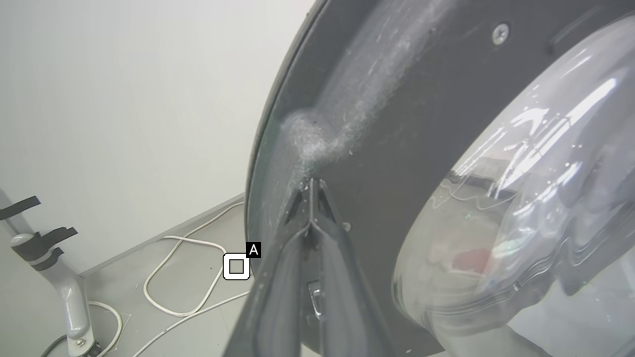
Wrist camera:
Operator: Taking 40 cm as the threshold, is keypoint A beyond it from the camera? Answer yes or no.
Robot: Yes
